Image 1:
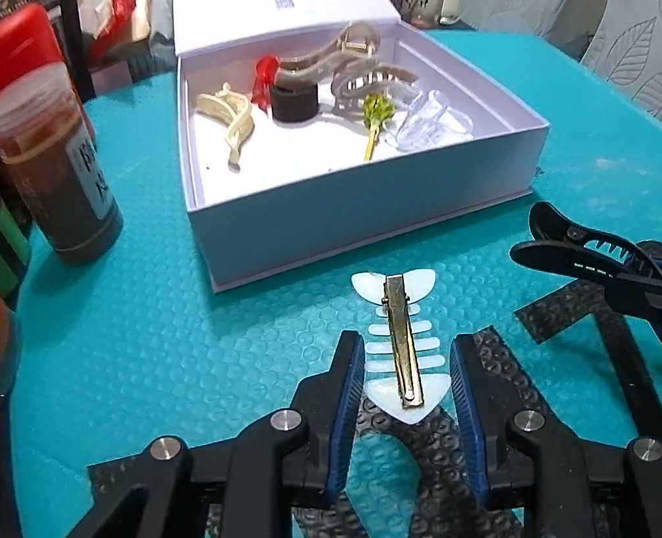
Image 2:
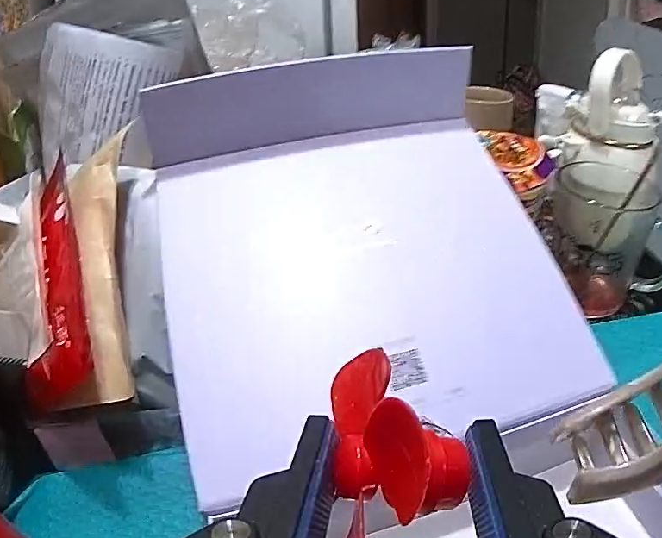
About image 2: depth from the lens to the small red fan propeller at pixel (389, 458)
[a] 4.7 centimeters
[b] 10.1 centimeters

[b]

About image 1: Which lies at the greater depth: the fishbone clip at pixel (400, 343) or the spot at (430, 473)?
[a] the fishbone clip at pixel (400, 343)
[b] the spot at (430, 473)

[b]

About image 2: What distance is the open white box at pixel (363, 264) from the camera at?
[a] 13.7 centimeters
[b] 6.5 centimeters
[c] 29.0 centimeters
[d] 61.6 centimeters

[c]

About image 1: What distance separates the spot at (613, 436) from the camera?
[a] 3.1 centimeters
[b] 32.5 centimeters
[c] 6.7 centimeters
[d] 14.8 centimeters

[d]

